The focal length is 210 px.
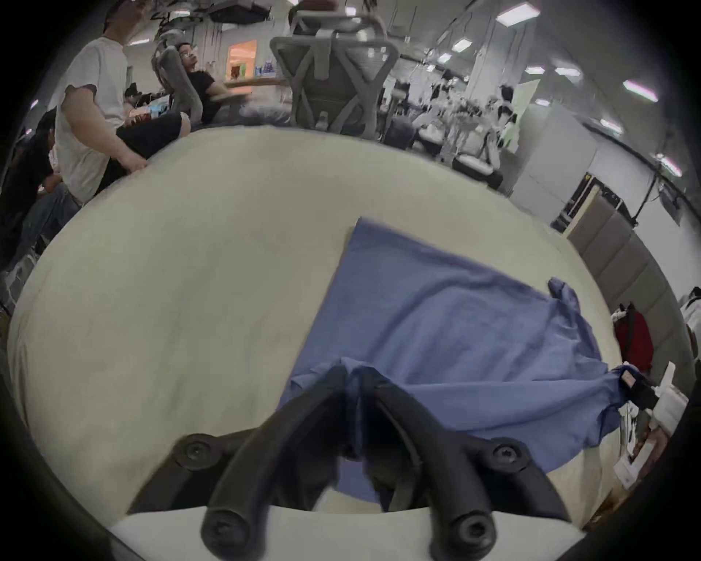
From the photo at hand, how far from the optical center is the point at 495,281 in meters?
0.241

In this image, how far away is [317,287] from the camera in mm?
219

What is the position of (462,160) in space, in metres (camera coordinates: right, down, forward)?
(1.444, -1.572, 2.154)

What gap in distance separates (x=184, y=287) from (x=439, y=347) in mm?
274

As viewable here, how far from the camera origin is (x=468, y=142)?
2523 millimetres

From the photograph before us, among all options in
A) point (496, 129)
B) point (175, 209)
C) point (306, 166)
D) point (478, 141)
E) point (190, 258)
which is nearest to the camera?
point (190, 258)

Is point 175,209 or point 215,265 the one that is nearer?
point 215,265

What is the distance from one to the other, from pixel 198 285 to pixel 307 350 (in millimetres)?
146

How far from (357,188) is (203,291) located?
325 millimetres

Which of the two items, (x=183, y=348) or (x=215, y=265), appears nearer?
(x=183, y=348)

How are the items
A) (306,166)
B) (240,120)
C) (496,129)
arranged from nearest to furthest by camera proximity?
(306,166) → (240,120) → (496,129)

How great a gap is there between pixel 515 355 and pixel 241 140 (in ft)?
2.781

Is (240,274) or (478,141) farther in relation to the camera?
(478,141)

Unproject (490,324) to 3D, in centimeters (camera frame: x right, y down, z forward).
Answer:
(16.2, 5.0, 20.5)

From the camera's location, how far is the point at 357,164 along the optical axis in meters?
0.480

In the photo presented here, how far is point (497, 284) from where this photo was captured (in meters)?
0.241

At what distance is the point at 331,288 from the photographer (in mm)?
211

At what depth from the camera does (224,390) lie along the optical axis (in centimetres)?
13.6

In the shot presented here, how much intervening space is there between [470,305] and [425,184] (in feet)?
1.307

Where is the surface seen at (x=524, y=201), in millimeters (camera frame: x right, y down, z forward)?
(2496, -1152, 2172)

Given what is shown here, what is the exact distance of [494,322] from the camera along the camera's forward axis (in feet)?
0.677

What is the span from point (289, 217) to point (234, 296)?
0.482 ft

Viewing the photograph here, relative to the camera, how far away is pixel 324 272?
23.3 cm
